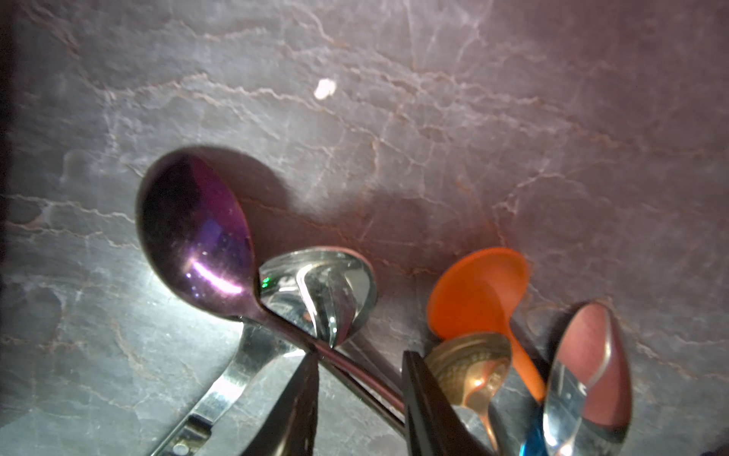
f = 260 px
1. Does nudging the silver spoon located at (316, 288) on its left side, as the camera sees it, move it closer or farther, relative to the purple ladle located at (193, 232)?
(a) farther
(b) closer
(a)
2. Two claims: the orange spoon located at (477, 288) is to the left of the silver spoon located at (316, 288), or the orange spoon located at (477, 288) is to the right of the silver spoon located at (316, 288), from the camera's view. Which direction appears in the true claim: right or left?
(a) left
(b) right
(b)
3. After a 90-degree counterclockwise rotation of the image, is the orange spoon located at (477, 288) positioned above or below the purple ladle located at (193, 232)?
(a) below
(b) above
(b)
